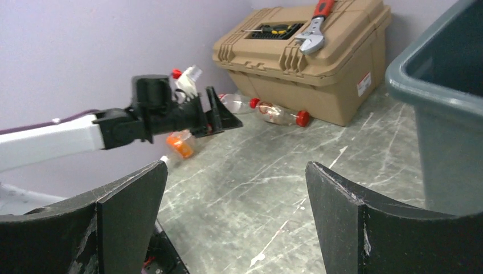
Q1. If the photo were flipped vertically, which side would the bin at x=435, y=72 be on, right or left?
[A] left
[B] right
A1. B

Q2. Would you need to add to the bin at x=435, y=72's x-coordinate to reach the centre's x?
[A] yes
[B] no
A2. B

